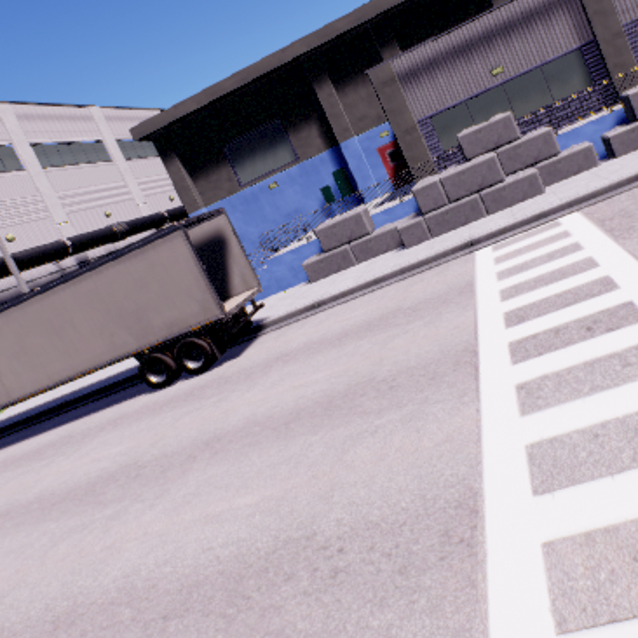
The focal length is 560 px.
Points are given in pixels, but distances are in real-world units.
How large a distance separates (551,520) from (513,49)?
18997mm

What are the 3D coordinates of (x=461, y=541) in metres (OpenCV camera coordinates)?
(1.26, 1.89, 5.04)

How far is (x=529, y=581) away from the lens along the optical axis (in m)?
4.29

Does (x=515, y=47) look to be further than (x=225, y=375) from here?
Yes

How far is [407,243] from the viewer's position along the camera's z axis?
61.1 feet

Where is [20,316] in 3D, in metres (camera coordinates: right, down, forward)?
(-8.46, -0.23, 17.15)

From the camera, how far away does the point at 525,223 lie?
580 inches

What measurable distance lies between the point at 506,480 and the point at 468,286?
283 inches

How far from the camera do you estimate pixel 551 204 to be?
48.0 ft

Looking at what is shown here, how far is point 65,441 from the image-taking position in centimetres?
1621

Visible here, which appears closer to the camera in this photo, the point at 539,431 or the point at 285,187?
the point at 539,431

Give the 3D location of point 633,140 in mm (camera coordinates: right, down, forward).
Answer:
(10212, -5779, 16502)

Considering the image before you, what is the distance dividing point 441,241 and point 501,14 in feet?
30.1

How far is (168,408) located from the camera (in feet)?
47.2

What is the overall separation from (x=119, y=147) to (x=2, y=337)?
27358 millimetres

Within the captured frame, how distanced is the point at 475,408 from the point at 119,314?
11.9 m

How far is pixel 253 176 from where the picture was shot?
3187cm

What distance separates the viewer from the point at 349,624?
4850 millimetres

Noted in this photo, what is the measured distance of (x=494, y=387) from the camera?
7.26 m

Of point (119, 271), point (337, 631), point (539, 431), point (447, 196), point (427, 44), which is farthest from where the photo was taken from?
point (427, 44)

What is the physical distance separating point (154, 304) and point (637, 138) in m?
15.6

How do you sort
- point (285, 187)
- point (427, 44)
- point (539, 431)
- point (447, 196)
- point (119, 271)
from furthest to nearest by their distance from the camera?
point (285, 187)
point (427, 44)
point (447, 196)
point (119, 271)
point (539, 431)

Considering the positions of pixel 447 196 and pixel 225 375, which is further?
pixel 447 196
